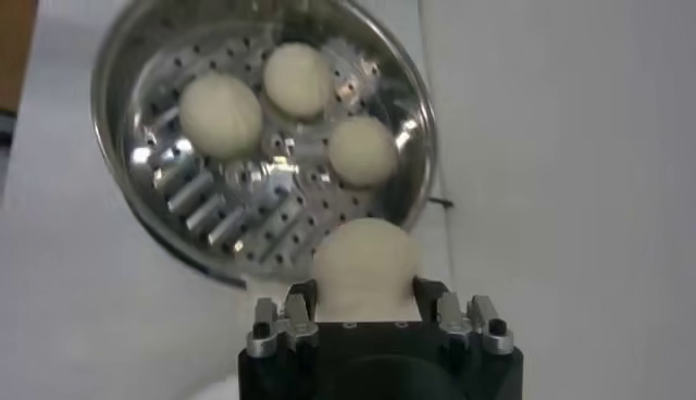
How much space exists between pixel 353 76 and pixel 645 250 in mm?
355

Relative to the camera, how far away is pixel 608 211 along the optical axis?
1.257 feet

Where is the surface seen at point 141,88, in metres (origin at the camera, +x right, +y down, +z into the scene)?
(-0.195, -0.110, 0.332)

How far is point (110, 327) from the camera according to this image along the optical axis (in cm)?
40.0

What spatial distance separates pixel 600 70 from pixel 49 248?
657 millimetres

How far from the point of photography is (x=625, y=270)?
1.178ft

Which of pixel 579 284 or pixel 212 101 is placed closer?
pixel 212 101

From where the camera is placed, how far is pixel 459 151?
60.0cm

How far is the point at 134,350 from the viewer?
40.2cm

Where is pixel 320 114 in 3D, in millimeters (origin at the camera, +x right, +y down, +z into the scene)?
(-34, -102, 399)

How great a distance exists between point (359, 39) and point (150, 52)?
21.0cm

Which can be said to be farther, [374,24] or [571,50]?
[571,50]

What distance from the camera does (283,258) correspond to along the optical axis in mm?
346

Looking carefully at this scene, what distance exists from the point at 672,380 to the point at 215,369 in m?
0.461

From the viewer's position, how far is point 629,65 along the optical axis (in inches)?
14.95

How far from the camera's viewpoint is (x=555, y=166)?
0.444m

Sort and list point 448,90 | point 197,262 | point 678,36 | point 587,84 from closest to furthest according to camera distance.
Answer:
1. point 197,262
2. point 678,36
3. point 587,84
4. point 448,90
